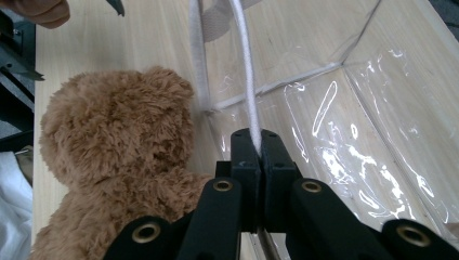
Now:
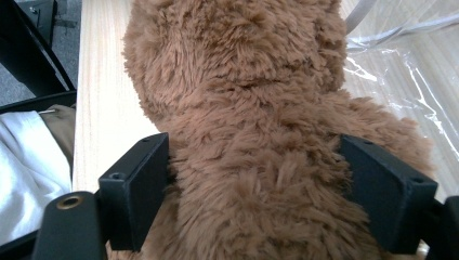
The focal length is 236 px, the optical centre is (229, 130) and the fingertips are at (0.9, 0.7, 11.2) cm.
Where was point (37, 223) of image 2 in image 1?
[17, 245]
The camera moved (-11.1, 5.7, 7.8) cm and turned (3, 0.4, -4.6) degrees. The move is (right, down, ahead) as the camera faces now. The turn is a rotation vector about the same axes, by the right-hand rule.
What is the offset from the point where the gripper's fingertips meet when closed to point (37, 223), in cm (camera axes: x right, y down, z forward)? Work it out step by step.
In image 1: (17, 245)
Lens distortion: small
Without the rotation = (17, 245) rotated by (-3, -0.4, 4.6) degrees = (-1, 243)
Disparity in x = -1 − 37 = -38 px
Pixels from centre = -1 − 229 = -230 px
Depth = (focal length × move right − pixels from centre × move ahead) / disparity = (236 × (-11.1) − (-230) × 7.8) / (-38) = (-2619.6 − (-1794)) / (-38) = -825.6 / (-38) = 21.7 cm
Right of the camera ≈ -17.8 cm
Down from the camera ≈ 8.7 cm
From the fingertips = (right, down, depth) − fingertips = (-17.8, 8.7, 21.7) − (0.9, 0.7, 11.2) = (-18.7, 8.0, 10.5) cm
Between the fingers? no
